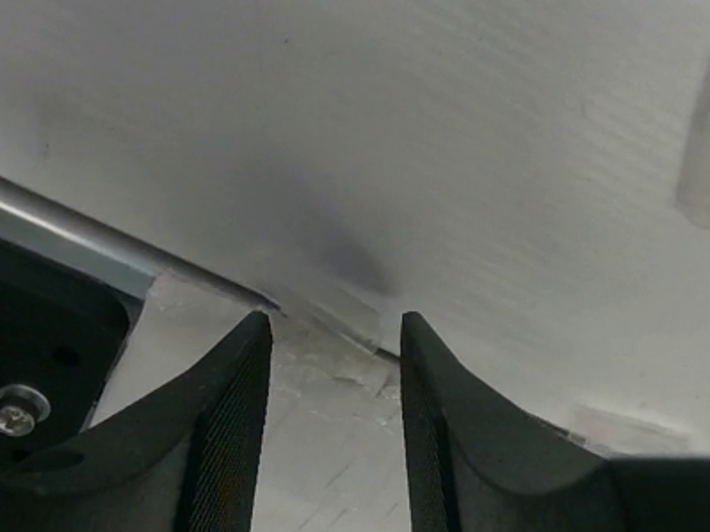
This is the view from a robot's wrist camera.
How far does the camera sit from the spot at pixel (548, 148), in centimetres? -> approx. 13.6 centimetres
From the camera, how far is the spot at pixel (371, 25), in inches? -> approx. 4.9 inches
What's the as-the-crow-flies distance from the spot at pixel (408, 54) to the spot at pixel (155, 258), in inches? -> approx. 2.8 inches
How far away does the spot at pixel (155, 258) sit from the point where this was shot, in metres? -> approx. 0.156 metres
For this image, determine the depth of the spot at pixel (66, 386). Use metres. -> approx. 0.163 metres
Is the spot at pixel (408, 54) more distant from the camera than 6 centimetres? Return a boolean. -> true
